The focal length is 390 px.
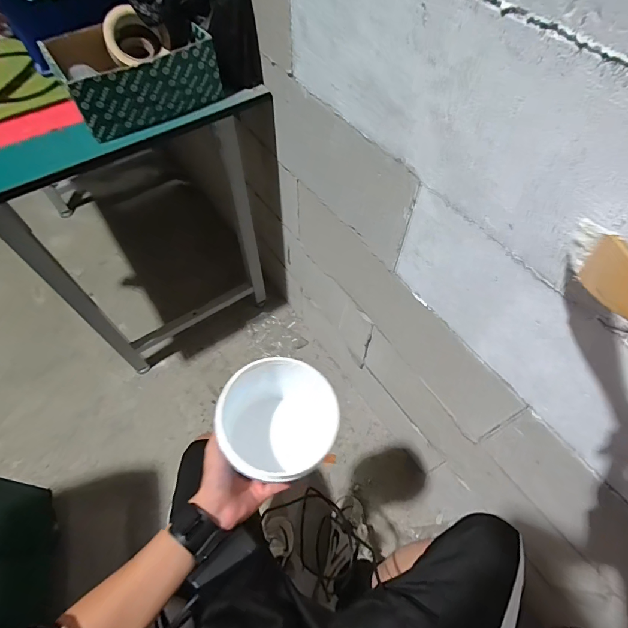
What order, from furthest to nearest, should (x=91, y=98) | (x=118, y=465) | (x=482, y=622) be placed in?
(x=118, y=465)
(x=91, y=98)
(x=482, y=622)

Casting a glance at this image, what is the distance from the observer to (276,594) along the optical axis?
50.4cm

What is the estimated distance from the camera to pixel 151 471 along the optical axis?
0.986 meters

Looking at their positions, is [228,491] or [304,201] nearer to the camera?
[228,491]

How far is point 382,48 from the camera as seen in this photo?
0.460m

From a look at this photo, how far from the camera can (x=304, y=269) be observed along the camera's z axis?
1022 mm

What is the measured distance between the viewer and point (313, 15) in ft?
1.731

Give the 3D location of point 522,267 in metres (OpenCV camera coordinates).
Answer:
(0.241, -0.054, 0.447)

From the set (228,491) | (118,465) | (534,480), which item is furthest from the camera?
(118,465)

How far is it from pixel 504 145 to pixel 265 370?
34.9cm

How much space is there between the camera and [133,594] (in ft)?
1.198

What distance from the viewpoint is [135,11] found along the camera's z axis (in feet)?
2.021

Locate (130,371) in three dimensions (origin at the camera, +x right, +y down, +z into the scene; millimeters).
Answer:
(-538, 170, 1131)

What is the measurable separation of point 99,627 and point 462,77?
62.4 centimetres

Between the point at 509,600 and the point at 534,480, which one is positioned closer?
the point at 509,600

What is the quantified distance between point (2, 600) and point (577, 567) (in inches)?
41.09

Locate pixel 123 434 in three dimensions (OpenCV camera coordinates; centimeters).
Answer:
(-52.3, 33.1, 105.7)

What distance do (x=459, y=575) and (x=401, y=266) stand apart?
45.2cm

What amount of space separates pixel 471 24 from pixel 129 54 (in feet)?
1.923

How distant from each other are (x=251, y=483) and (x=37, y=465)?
847mm

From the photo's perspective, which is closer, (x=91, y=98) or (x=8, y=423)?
(x=91, y=98)

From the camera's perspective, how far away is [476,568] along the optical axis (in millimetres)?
519

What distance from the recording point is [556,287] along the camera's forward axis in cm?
42.1
